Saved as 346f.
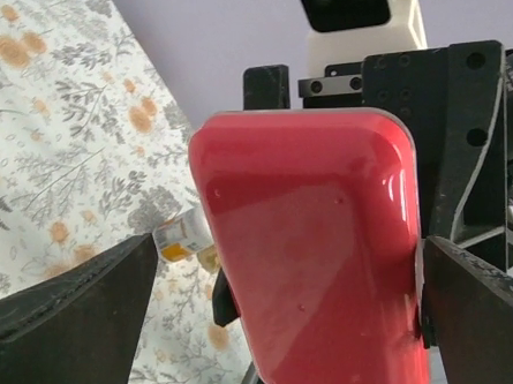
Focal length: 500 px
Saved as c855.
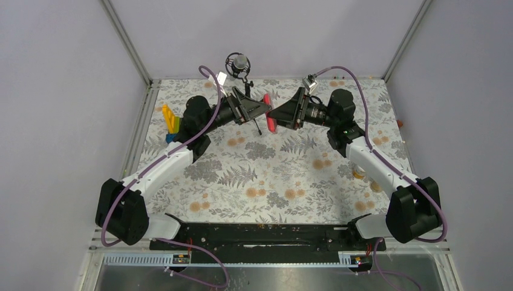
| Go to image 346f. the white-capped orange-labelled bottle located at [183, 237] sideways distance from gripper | 12.4 cm to the left |
